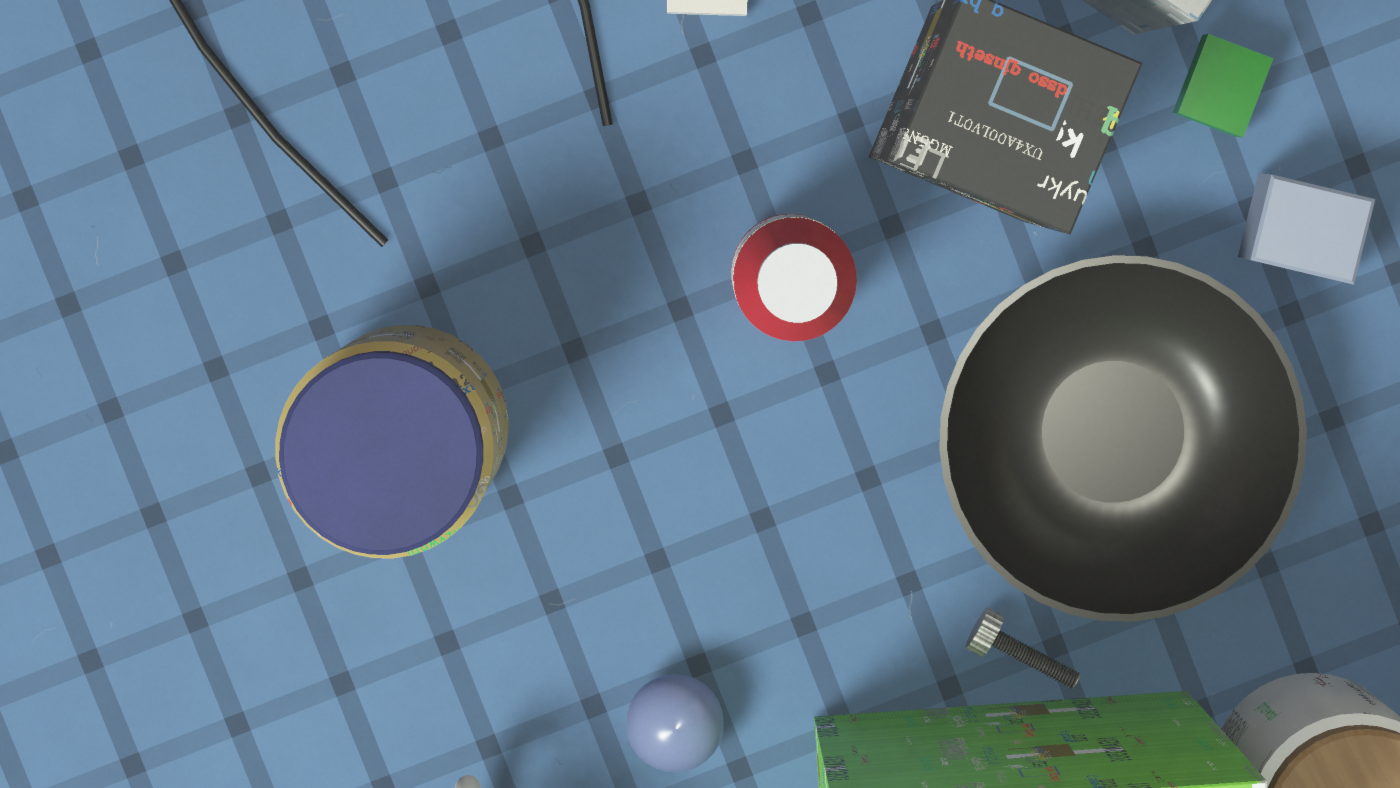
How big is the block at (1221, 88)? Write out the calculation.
Real size ≈ 3.4 cm
Edges: (1207, 125), (1238, 45)
Size in the image = √((1238 − 1207)² + (125 − 45)²) = 86 px
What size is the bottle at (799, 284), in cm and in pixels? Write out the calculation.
Real size ≈ 5.0 cm
Edges: (747, 232), (838, 322)
Size in the image = √((838 − 747)² + (322 − 232)²) = 128 px
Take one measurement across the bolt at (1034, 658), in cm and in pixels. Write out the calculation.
Real size ≈ 4.9 cm
Edges: (974, 626), (1077, 681)
Size in the image = √((1077 − 974)² + (681 − 626)²) = 117 px
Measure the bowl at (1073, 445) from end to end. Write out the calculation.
Real size ≈ 14.6 cm
Edges: (942, 464), (1304, 412)
Size in the image = √((1304 − 942)² + (464 − 412)²) = 366 px
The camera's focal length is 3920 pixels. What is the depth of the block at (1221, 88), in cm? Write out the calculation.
Distance from the camera = focal length × real size / size in the image = 3920 × 3.4 / 86 = 155.0 cm
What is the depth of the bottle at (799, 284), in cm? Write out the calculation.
Distance from the camera = focal length × real size / size in the image = 3920 × 5.0 / 128 = 153.1 cm
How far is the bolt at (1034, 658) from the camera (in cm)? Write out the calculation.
Distance from the camera = focal length × real size / size in the image = 3920 × 4.9 / 117 = 164.2 cm
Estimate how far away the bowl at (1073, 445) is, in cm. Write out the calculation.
Distance from the camera = focal length × real size / size in the image = 3920 × 14.6 / 366 = 156.4 cm
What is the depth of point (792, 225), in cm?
151.9
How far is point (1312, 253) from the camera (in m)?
1.566
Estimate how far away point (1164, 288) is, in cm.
158.3
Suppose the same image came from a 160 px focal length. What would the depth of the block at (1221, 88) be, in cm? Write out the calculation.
Distance from the camera = focal length × real size / size in the image = 160 × 3.4 / 86 = 6.3 cm
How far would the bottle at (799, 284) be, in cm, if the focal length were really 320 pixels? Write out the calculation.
Distance from the camera = focal length × real size / size in the image = 320 × 5.0 / 128 = 12.5 cm
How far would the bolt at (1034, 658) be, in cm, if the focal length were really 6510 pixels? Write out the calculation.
Distance from the camera = focal length × real size / size in the image = 6510 × 4.9 / 117 = 272.6 cm
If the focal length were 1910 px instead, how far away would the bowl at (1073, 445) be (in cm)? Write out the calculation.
Distance from the camera = focal length × real size / size in the image = 1910 × 14.6 / 366 = 76.2 cm
